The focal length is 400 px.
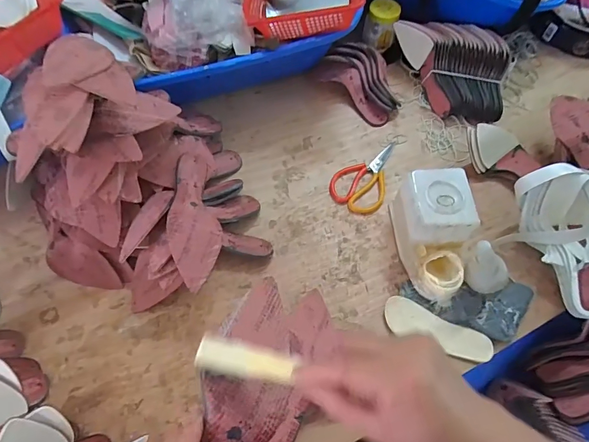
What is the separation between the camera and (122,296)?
694 millimetres

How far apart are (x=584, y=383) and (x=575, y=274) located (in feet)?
0.980

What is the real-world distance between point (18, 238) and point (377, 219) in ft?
2.228

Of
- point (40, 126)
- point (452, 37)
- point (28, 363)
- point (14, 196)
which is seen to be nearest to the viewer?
point (40, 126)

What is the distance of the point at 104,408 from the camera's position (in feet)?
2.021

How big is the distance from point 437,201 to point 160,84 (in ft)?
1.718

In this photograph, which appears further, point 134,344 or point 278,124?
point 278,124

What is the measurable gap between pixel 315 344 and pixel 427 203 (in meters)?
0.289

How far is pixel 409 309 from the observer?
26.93 inches

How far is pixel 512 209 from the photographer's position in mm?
804

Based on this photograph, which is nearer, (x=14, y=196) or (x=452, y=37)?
(x=14, y=196)

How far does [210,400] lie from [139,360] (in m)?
0.387

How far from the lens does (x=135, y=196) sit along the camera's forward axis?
0.658 m

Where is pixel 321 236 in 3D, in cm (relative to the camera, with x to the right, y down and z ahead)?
(5.0, 2.9, 76.8)

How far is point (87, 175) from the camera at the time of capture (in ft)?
2.011

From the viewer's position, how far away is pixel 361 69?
0.913 meters

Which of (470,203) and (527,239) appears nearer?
(470,203)

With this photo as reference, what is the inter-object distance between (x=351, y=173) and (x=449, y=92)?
0.284 m

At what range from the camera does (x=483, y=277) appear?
2.291ft

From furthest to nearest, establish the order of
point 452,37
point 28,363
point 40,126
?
1. point 452,37
2. point 28,363
3. point 40,126

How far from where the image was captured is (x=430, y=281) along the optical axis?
2.249 feet

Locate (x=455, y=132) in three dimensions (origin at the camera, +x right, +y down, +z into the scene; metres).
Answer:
(0.354, -0.196, 0.891)

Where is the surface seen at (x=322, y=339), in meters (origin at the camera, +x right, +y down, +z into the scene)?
(0.042, 0.181, 0.617)
